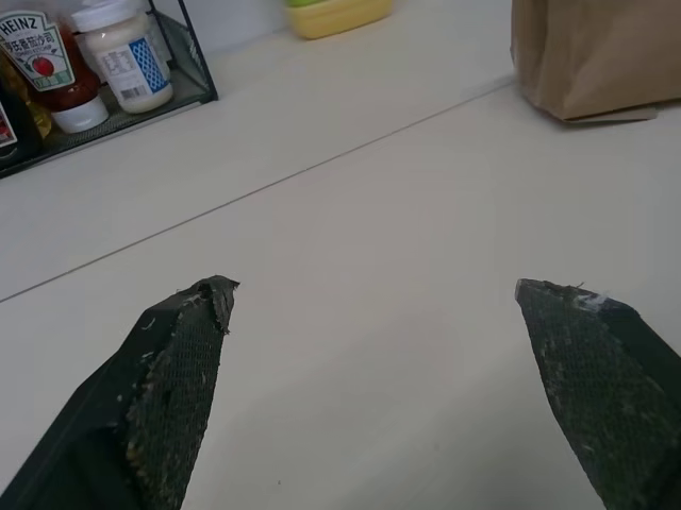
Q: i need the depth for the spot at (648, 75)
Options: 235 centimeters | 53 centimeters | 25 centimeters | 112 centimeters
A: 25 centimeters
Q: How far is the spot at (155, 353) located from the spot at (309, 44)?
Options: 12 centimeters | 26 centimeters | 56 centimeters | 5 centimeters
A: 56 centimeters
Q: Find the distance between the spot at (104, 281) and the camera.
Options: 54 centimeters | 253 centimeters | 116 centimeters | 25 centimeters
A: 25 centimeters
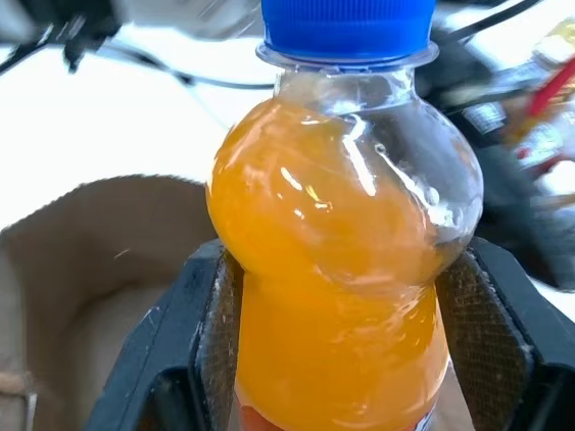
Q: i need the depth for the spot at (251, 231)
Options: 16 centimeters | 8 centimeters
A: 8 centimeters
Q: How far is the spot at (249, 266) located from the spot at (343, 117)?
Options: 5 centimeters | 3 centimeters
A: 3 centimeters
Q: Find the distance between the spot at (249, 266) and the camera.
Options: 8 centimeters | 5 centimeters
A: 8 centimeters
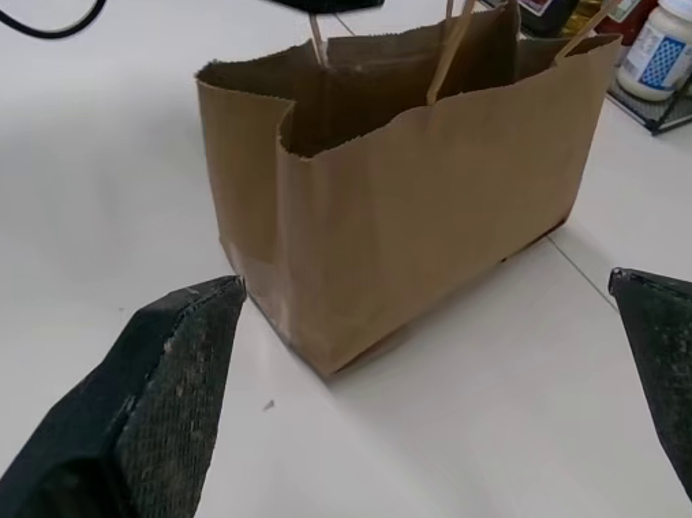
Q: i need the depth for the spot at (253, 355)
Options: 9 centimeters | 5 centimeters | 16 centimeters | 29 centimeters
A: 29 centimeters
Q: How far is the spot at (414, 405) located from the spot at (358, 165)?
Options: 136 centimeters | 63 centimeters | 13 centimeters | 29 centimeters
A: 13 centimeters
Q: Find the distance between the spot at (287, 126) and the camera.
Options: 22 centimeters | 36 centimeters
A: 22 centimeters
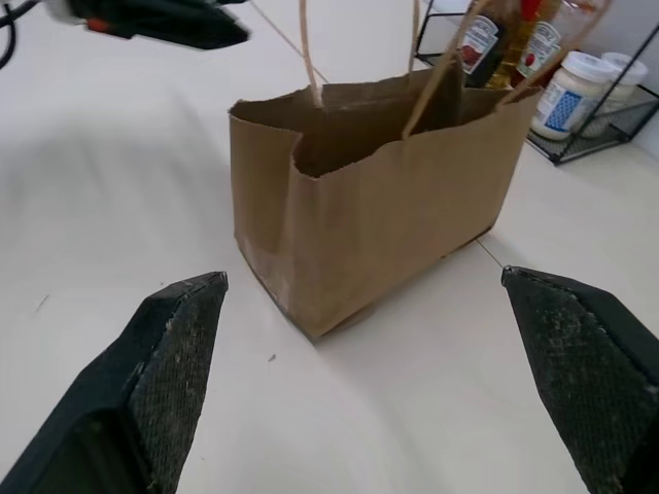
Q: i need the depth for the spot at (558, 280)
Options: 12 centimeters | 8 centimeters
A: 8 centimeters
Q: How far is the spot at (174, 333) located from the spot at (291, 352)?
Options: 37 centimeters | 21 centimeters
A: 21 centimeters
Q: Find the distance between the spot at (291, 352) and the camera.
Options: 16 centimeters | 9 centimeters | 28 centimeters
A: 28 centimeters
